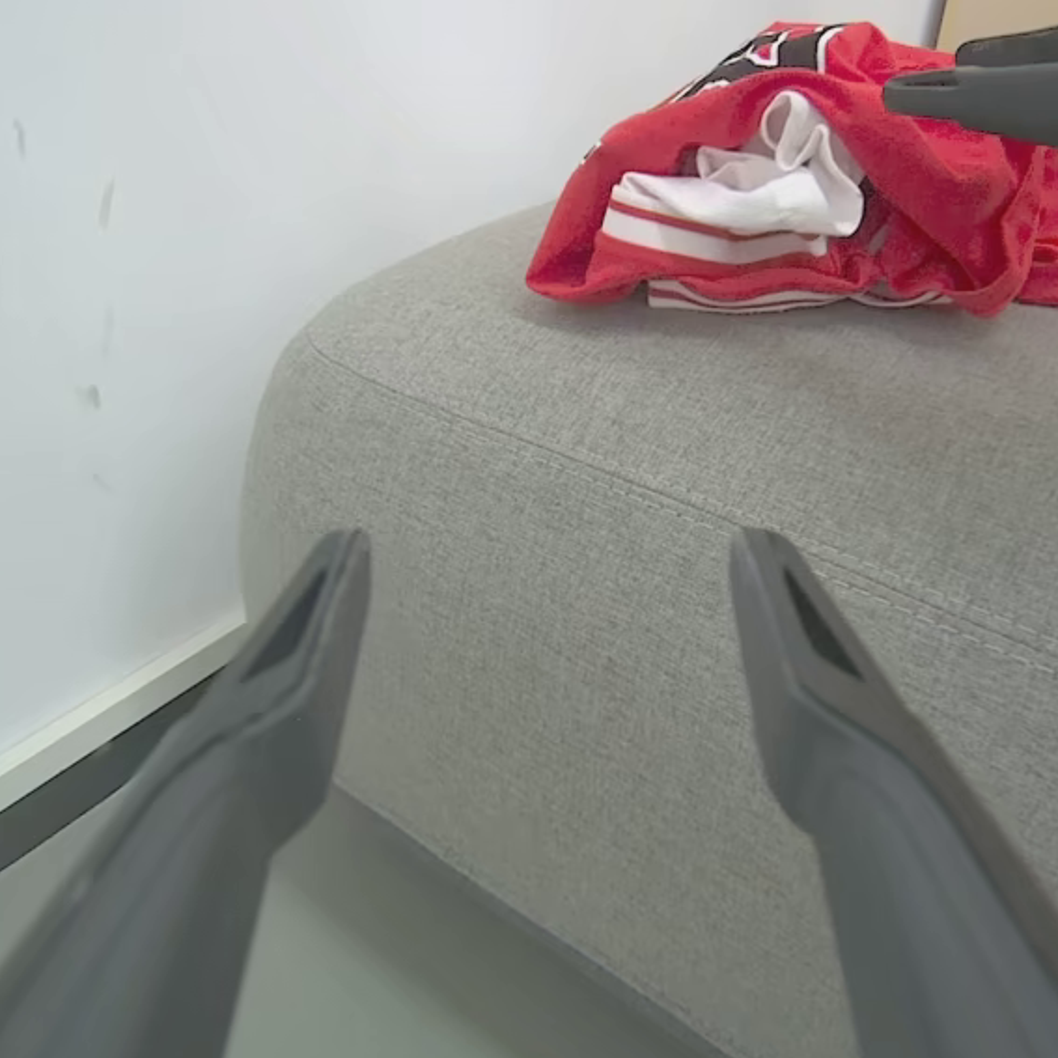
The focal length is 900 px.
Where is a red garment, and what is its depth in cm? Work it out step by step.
Location: (976, 234)
Edge pixels: (842, 295), (851, 24)
Span in the image = sqrt((851 - 842)^2 + (295 - 24)^2) = 271 px
True span: about 10.0 cm
Distance from the camera = focal length * true span / span in the image = 900 * 10.0 / 271 = 33.2 cm
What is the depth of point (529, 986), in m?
0.475
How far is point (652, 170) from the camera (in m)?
0.328
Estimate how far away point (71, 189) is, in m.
0.414
